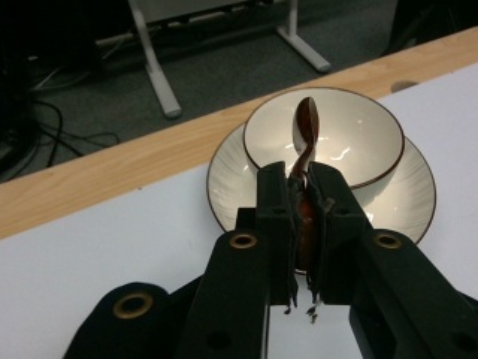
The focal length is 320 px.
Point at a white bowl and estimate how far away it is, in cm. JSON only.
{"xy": [362, 136], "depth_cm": 26.2}
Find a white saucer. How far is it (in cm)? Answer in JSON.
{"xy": [401, 211], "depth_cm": 25.1}
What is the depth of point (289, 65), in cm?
159.2
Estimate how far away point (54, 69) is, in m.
1.638
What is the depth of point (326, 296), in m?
0.085
